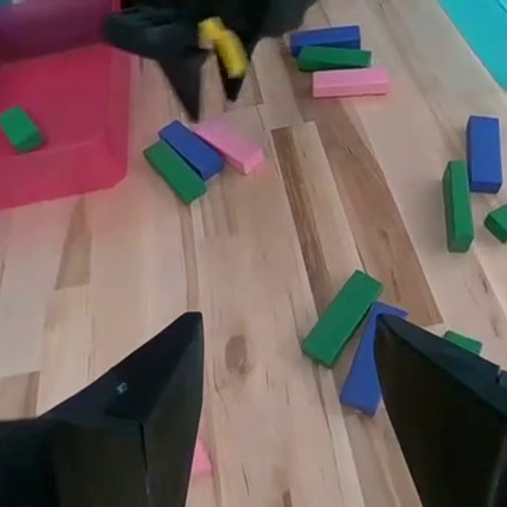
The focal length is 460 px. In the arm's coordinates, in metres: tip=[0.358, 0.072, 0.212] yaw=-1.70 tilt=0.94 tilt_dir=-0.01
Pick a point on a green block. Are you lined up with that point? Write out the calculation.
Green block: at (324, 344)
Where the gripper would land if lowered straight down: (331, 466)
Error right in the picture ~ 0.002 m
Error up in the picture ~ 0.077 m
Picture right, in the arm's axes = (cos(yaw), sin(yaw)) = (cos(-1.70), sin(-1.70)) = (-0.129, -0.992)
Picture up, in the arm's axes = (-sin(yaw), cos(yaw)) = (0.992, -0.129)
Move = error right * picture right + error up * picture up = 0.002 * (-0.129, -0.992) + 0.077 * (0.992, -0.129) = (0.076, -0.012) m
Goal = tip + move = (0.358, 0.072) + (0.076, -0.012) = (0.434, 0.060) m
Length of the move = sqrt(0.076**2 + (-0.012)**2) = 0.077 m
Lined up (within 0.02 m)? 0.077 >= 0.02, so no
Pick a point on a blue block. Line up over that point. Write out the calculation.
Blue block: at (483, 127)
Where the gripper would land if lowered straight down: (331, 466)
Error right in the picture ~ 0.156 m
Error up in the picture ~ 0.267 m
Picture right, in the arm's axes = (cos(yaw), sin(yaw)) = (cos(-1.70), sin(-1.70)) = (-0.129, -0.992)
Picture up, in the arm's axes = (-sin(yaw), cos(yaw)) = (0.992, -0.129)
Move = error right * picture right + error up * picture up = 0.156 * (-0.129, -0.992) + 0.267 * (0.992, -0.129) = (0.245, -0.189) m
Goal = tip + move = (0.358, 0.072) + (0.245, -0.189) = (0.603, -0.117) m
Length of the move = sqrt(0.245**2 + (-0.189)**2) = 0.309 m
Lined up already (within 0.02 m)? 0.309 >= 0.02, so no
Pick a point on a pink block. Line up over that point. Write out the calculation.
Pink block: at (349, 82)
Where the gripper would land if lowered straight down: (331, 466)
Error right in the picture ~ 0.048 m
Error up in the picture ~ 0.346 m
Picture right, in the arm's axes = (cos(yaw), sin(yaw)) = (cos(-1.70), sin(-1.70)) = (-0.129, -0.992)
Picture up, in the arm's axes = (-sin(yaw), cos(yaw)) = (0.992, -0.129)
Move = error right * picture right + error up * picture up = 0.048 * (-0.129, -0.992) + 0.346 * (0.992, -0.129) = (0.337, -0.092) m
Goal = tip + move = (0.358, 0.072) + (0.337, -0.092) = (0.695, -0.020) m
Length of the move = sqrt(0.337**2 + (-0.092)**2) = 0.349 m
Lined up already (within 0.02 m)? 0.349 >= 0.02, so no
